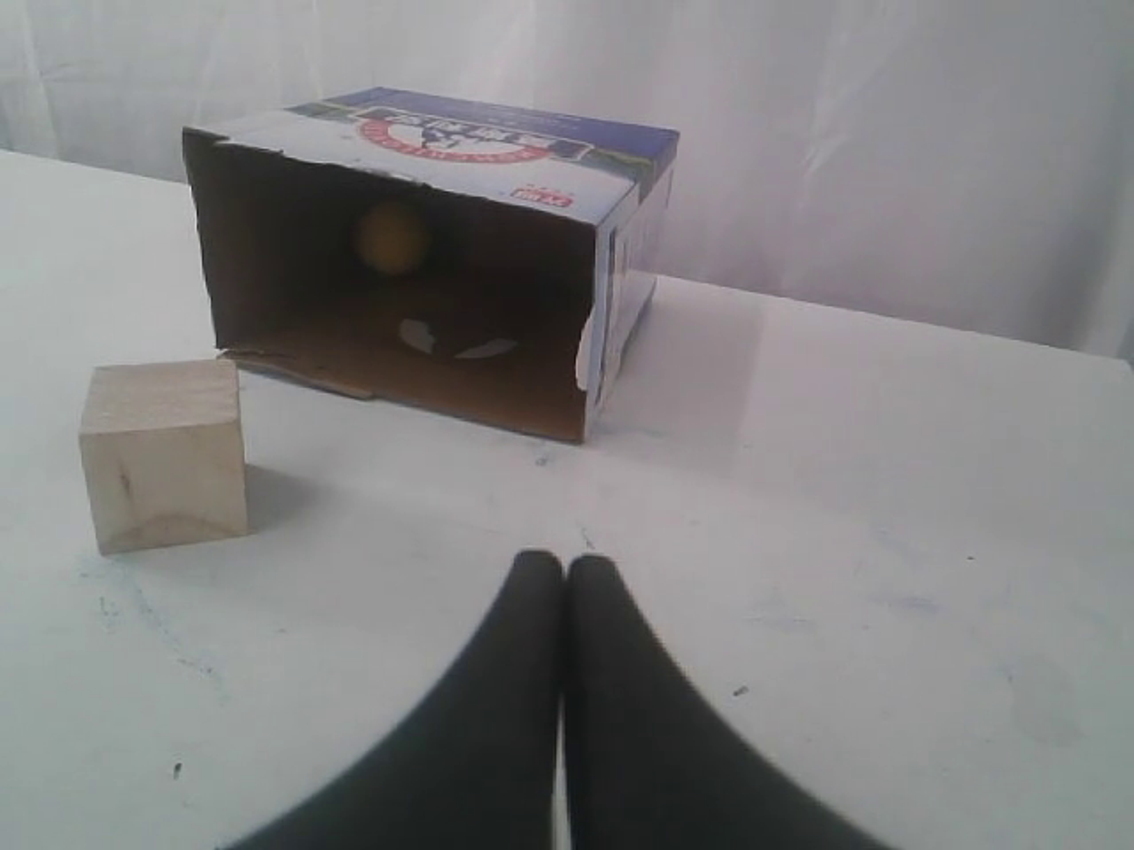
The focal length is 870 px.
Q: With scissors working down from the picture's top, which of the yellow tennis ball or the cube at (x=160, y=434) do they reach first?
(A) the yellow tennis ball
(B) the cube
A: (A)
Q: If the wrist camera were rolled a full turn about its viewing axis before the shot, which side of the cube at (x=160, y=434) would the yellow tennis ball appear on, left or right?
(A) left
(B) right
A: (B)
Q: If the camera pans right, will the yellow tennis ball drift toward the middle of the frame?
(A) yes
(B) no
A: (B)
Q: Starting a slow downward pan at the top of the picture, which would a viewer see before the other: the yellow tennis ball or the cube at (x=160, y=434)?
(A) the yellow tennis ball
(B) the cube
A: (A)
